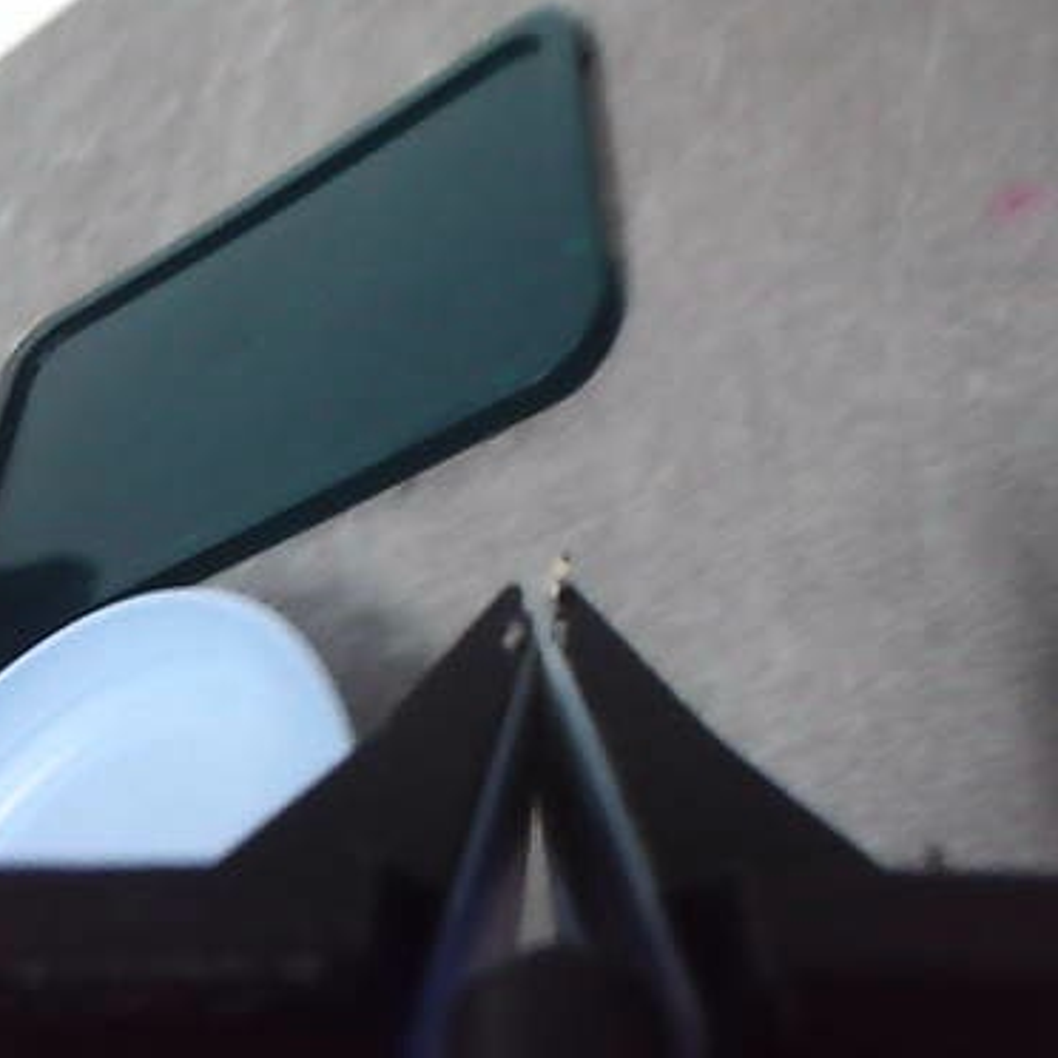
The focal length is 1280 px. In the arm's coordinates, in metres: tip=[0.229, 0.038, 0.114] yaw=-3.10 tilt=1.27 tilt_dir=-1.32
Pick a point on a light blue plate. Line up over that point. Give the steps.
Light blue plate: pixel (163, 723)
Where the gripper would land: (950, 1045)
Gap right in the image: about -0.173 m
Gap up in the image: about 0.106 m
Image right, in the arm's axes = (cos(yaw), sin(yaw)) = (cos(-3.10), sin(-3.10)) = (-0.999, -0.042)
Image up, in the arm's axes = (-sin(yaw), cos(yaw)) = (0.042, -0.999)
Move = gap right * image right + gap up * image up = -0.173 * (-0.999, -0.042) + 0.106 * (0.042, -0.999) = (0.177, -0.099) m
Target = tip + move = (0.229, 0.038) + (0.177, -0.099) = (0.406, -0.061) m
Length of the move = sqrt(0.177^2 + (-0.099)^2) = 0.203 m
Lined up already (within 0.02 m)? 0.203 >= 0.02, so no
